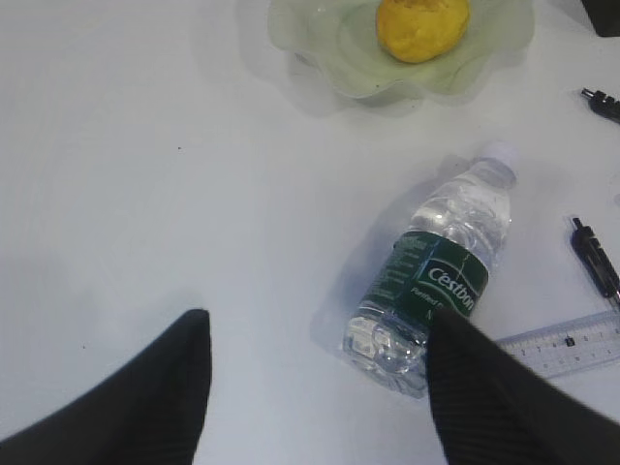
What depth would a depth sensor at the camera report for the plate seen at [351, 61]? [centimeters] 41.9 cm
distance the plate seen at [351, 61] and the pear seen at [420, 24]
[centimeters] 7.1 cm
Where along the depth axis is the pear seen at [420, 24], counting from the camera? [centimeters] 37.0 cm
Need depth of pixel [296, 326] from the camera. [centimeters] 32.2 cm
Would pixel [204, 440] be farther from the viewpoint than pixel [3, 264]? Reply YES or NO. NO
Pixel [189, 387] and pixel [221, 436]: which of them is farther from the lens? pixel [221, 436]
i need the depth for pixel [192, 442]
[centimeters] 10.3 cm
